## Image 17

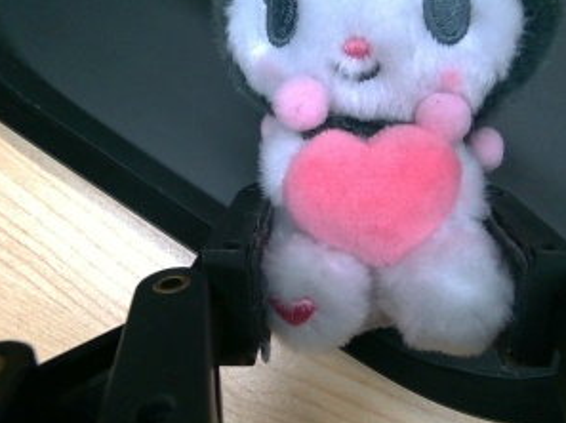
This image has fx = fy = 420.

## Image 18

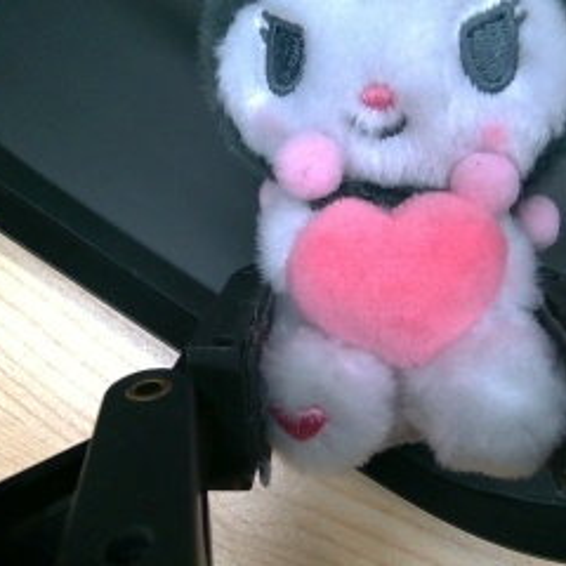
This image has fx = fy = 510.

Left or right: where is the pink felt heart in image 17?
right
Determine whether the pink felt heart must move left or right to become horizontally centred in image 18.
left
